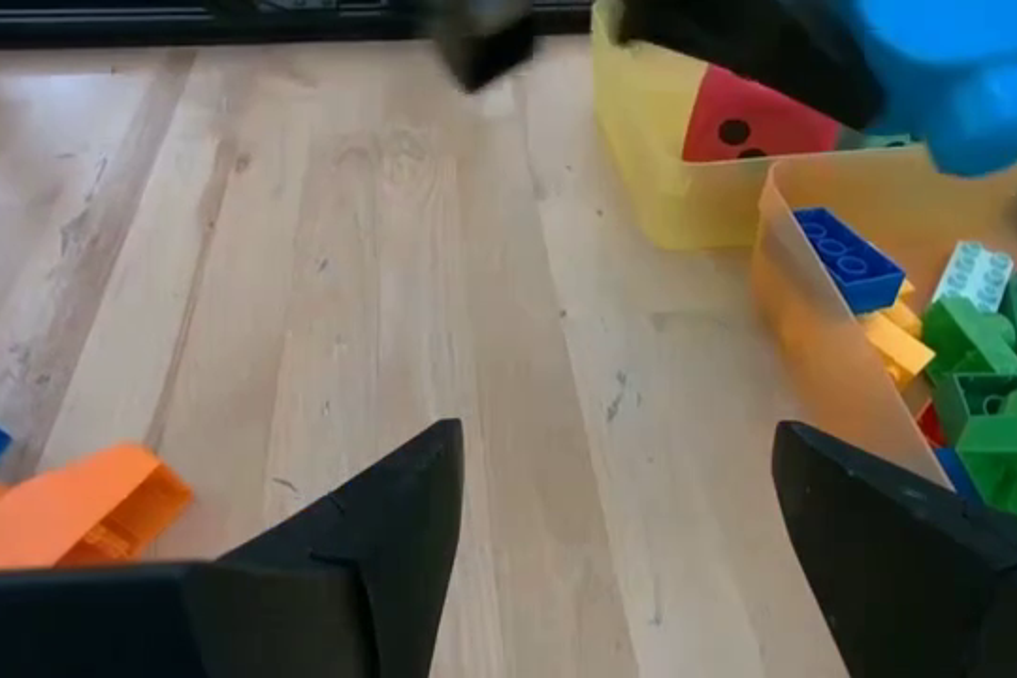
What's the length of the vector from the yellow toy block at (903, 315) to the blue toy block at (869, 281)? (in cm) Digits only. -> 4.2
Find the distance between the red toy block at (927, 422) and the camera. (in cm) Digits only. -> 26.5
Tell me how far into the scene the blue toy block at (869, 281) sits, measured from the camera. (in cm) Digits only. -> 26.6
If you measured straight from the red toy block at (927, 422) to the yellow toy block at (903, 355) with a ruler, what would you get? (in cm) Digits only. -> 3.1
